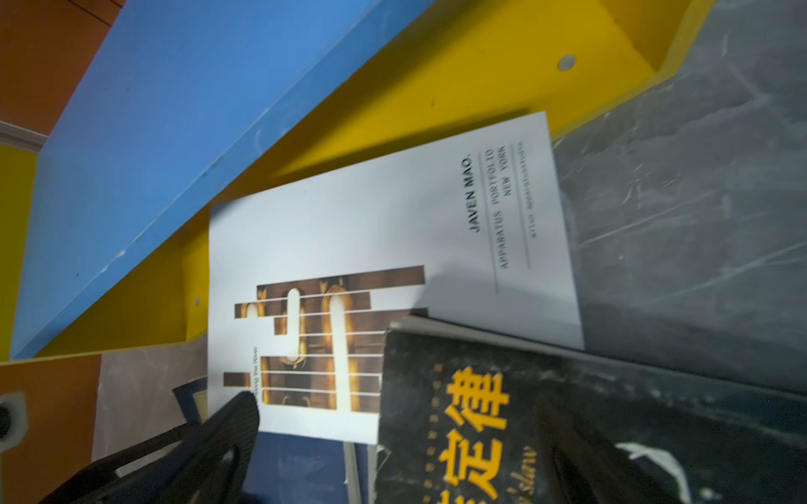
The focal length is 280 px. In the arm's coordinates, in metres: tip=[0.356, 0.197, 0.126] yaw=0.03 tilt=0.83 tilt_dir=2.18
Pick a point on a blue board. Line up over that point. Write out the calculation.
Blue board: at (205, 76)
Going straight down, the gripper lands at: (442, 375)
Error right in the image ~ -0.080 m
Error up in the image ~ 0.129 m
Image right, in the arm's axes = (cos(yaw), sin(yaw)) = (cos(0.03), sin(0.03)) = (1.000, 0.030)
Image up, in the arm's axes = (-sin(yaw), cos(yaw)) = (-0.030, 1.000)
Move = error right * image right + error up * image up = -0.080 * (1.000, 0.030) + 0.129 * (-0.030, 1.000) = (-0.084, 0.127) m
New position = tip + move = (0.356, 0.197) + (-0.084, 0.127) = (0.272, 0.324) m
Length of the move = sqrt((-0.084)**2 + 0.127**2) = 0.152 m
Lined up before the move (within 0.02 m)? 0.152 >= 0.02, so no
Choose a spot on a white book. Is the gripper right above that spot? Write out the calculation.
White book: at (430, 229)
Going straight down, the gripper lands at: (442, 375)
Error right in the image ~ -0.014 m
Error up in the image ~ 0.073 m
Image right, in the arm's axes = (cos(yaw), sin(yaw)) = (cos(0.03), sin(0.03)) = (1.000, 0.030)
Image up, in the arm's axes = (-sin(yaw), cos(yaw)) = (-0.030, 1.000)
Move = error right * image right + error up * image up = -0.014 * (1.000, 0.030) + 0.073 * (-0.030, 1.000) = (-0.016, 0.073) m
New position = tip + move = (0.356, 0.197) + (-0.016, 0.073) = (0.340, 0.270) m
Length of the move = sqrt((-0.016)**2 + 0.073**2) = 0.075 m
Lined up (within 0.02 m)? 0.075 >= 0.02, so no
